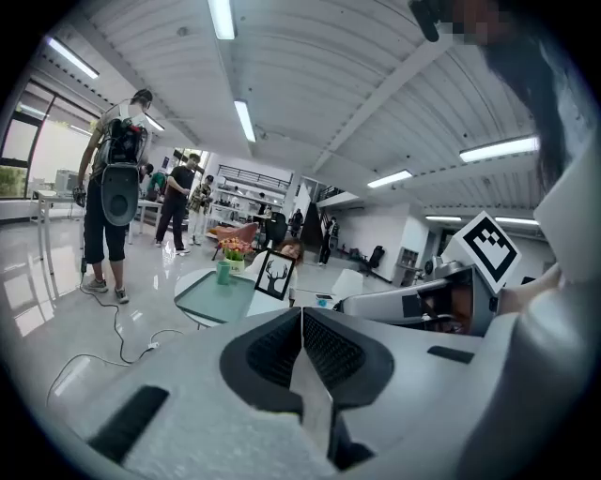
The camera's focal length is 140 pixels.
### From the viewpoint of this shot, is the spot at pixel x=364, y=187 under 8 m away? (yes/no)
yes

### How far does the spot at pixel x=285, y=302 sit from the cup at pixel x=223, y=273, in m? Round it.
approximately 0.3 m

